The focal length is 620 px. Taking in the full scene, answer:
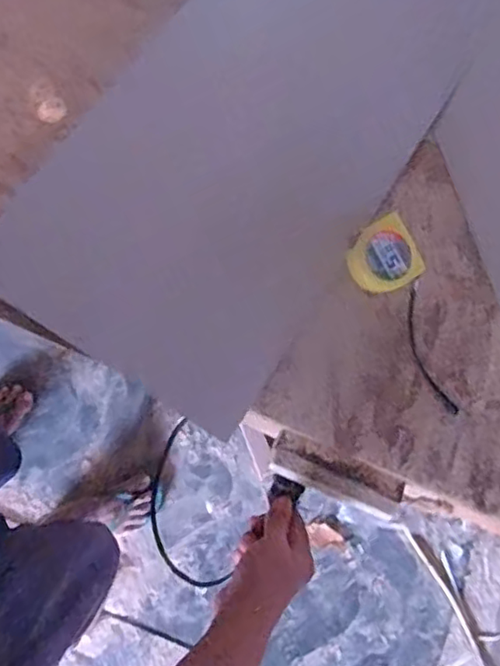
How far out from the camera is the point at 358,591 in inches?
49.65

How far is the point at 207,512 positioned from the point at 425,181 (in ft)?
2.940

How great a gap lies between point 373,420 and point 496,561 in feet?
2.814

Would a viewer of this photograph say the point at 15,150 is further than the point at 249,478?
No

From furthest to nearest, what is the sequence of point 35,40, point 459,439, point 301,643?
point 301,643, point 35,40, point 459,439

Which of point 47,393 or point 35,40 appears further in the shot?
point 47,393

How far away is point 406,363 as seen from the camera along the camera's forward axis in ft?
1.952

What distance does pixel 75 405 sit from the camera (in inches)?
52.43

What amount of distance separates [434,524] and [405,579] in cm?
12.4

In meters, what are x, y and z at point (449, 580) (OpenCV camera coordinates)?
(0.400, 0.496, 1.263)

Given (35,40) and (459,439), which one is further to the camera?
(35,40)

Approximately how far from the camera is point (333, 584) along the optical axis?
1.264 metres

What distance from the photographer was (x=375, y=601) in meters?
1.260

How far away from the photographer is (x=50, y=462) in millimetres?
1310

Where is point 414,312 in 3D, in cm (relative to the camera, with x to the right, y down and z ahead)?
(16.1, -2.1, 60.5)

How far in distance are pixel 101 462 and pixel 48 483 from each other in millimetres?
115

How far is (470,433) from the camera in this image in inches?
22.98

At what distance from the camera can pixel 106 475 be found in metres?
1.296

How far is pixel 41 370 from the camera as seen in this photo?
52.57 inches

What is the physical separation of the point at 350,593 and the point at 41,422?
2.366ft

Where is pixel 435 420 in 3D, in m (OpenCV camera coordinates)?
(0.175, 0.082, 0.586)

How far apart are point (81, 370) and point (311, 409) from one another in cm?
86.8

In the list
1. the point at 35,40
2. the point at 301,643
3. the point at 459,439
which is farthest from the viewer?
the point at 301,643
